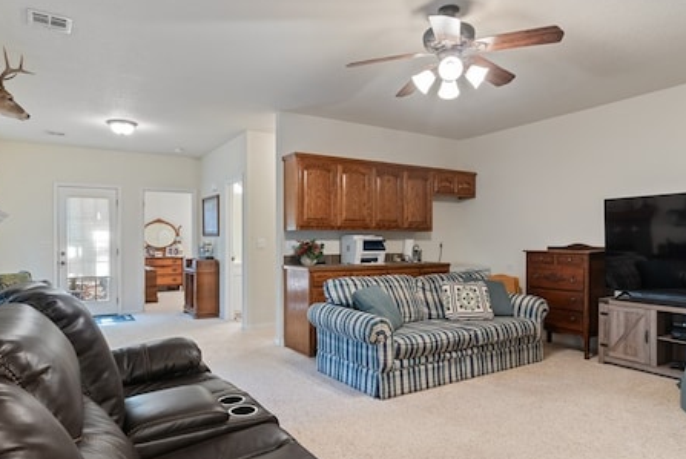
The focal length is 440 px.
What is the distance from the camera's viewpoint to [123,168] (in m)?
7.23

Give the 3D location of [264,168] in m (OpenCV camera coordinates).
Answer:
(-1.07, -0.83, 6.09)

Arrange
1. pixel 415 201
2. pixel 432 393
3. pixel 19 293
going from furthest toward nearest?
pixel 415 201, pixel 432 393, pixel 19 293

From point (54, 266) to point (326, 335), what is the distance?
5.07 m

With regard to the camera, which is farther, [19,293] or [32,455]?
[19,293]

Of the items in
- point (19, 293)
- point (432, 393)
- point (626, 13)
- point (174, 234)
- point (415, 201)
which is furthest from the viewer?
point (174, 234)

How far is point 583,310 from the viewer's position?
4474mm

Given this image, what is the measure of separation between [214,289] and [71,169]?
284 cm

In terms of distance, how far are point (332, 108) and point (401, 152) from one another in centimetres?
145

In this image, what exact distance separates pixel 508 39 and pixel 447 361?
248 centimetres

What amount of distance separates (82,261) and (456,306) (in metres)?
5.89

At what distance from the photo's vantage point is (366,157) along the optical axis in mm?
5710

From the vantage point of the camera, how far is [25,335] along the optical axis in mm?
1002

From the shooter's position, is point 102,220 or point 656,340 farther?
point 102,220

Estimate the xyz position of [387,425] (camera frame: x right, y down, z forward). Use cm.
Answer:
(30, 130, 288)

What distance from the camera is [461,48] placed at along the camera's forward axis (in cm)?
273

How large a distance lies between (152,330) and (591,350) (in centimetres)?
538

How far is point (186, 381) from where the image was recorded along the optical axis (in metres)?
2.20

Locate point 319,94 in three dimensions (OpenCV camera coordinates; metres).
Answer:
(-0.23, -1.33, 4.44)

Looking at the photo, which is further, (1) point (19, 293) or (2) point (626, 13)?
(2) point (626, 13)

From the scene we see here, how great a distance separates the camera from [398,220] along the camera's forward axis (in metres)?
5.54

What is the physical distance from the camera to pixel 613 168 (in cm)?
474

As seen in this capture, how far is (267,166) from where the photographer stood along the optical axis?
6111mm
